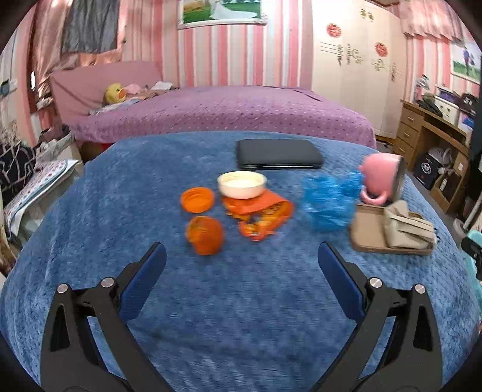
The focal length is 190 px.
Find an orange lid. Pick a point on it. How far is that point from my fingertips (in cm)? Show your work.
Where the fingertips would meet: pixel (240, 240), depth ≈ 13.1 cm
Orange lid: pixel (196, 200), depth ≈ 23.2 cm
Ahead = object depth − fingertip depth = 23.2 − 13.1 = 10.1 cm
Right of the fingertips ≈ -5.6 cm
Down from the fingertips ≈ -2.4 cm
Total distance = √(ahead² + right² + down²) = √(10.1² + (-5.6)² + (-2.4)²) = 11.8 cm
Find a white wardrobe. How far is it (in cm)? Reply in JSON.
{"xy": [354, 80], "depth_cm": 173.7}
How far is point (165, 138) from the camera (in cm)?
38.9
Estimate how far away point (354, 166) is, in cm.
31.1
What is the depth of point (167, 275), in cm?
15.2
